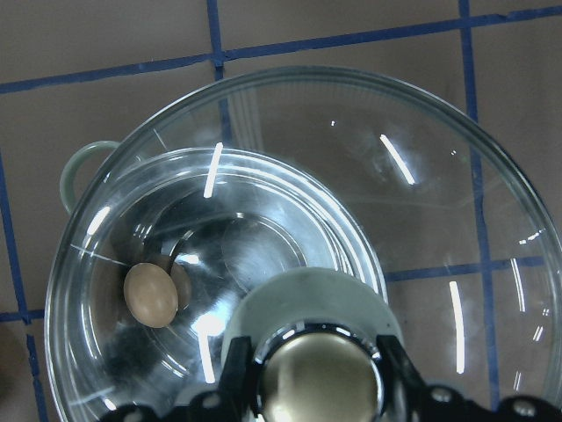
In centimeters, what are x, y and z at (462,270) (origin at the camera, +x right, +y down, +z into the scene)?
(17.9, 5.9, 40.8)

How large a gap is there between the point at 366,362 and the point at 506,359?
356 mm

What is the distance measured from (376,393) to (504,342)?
34.7 centimetres

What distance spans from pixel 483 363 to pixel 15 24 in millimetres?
587

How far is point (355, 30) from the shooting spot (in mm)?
395

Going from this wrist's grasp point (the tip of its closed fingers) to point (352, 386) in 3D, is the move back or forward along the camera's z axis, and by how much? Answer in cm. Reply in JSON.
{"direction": "back", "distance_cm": 2.6}

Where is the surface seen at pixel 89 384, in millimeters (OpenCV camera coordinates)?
(-100, 90, 210)

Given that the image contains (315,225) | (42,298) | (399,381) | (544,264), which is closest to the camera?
(399,381)

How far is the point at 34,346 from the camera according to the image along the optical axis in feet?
1.44

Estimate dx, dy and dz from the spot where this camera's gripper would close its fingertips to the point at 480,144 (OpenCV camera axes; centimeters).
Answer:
(8.1, -8.9, 3.0)

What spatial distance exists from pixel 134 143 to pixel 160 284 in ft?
0.51

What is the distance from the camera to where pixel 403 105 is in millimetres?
194

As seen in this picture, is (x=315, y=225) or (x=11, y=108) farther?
(x=11, y=108)

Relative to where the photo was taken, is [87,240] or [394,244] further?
[394,244]

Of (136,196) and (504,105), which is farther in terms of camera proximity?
(504,105)

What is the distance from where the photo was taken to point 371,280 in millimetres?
290

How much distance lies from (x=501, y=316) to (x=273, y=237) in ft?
0.85

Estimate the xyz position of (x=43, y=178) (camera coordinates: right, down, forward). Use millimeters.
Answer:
(-248, -33, 422)

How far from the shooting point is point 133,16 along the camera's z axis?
0.40 m

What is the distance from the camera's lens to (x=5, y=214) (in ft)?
1.40

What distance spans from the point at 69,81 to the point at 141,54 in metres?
0.08

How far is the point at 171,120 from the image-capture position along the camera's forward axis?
7.74 inches

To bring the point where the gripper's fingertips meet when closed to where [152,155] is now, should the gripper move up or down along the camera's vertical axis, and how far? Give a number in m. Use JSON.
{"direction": "up", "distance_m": 0.085}

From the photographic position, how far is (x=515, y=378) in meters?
0.41

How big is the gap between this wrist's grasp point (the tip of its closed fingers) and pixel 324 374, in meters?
0.03

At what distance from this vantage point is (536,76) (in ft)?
1.28

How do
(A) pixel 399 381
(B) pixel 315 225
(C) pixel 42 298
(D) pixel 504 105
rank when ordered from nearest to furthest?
(A) pixel 399 381
(B) pixel 315 225
(D) pixel 504 105
(C) pixel 42 298
